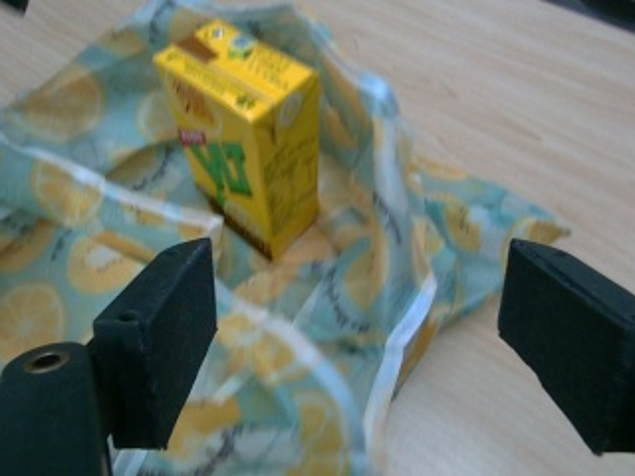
Which sits in front relative to the camera, the carton at (x=249, y=139) or pixel (x=374, y=56)? Reply in plain English. Between the carton at (x=249, y=139) and pixel (x=374, y=56), the one closer to the camera is the carton at (x=249, y=139).
I'd like to know which is nearer the camera: pixel (x=590, y=371) or pixel (x=566, y=193). Reply in plain English. Comparing pixel (x=590, y=371) with pixel (x=566, y=193), the nearer to the camera is pixel (x=590, y=371).
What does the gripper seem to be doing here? It seems to be either placing a drink carton in a bag or getting ready to pick it up.
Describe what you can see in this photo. A yellow drink carton with green lettering stands on a crumpled blue-green bag printed with citrus slices. The bag lies on a light wood-look surface. Black gripper fingers show at the left and right edges of the view.
Compare pixel (x=606, y=395) with pixel (x=495, y=104): which one is closer to the camera? Reply in plain English. Out of pixel (x=606, y=395) and pixel (x=495, y=104), closest to the camera is pixel (x=606, y=395).
What depth would a depth sensor at the camera report for pixel (x=114, y=215)? Reply in plain English. The distance from the camera to pixel (x=114, y=215) is 0.227 meters.
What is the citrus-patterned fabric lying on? It is lying on a light wood-look surface.
